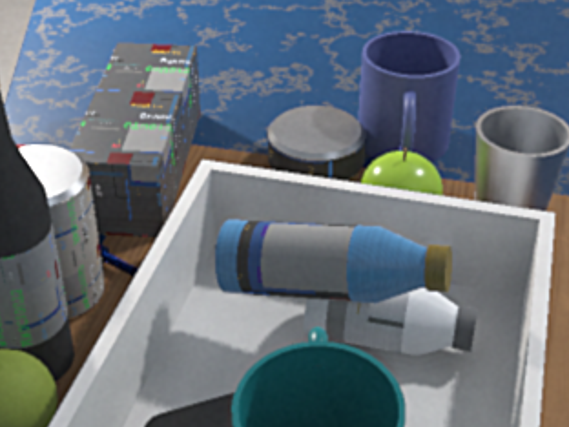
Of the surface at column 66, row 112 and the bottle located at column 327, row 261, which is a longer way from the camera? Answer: the surface at column 66, row 112
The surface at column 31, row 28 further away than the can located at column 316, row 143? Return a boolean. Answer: true
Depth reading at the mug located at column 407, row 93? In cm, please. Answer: 83 cm
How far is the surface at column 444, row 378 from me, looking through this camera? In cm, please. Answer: 67 cm
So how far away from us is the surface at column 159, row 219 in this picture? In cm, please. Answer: 78 cm
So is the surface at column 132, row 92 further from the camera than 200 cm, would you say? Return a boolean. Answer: false
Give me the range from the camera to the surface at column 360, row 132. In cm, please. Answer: 86 cm
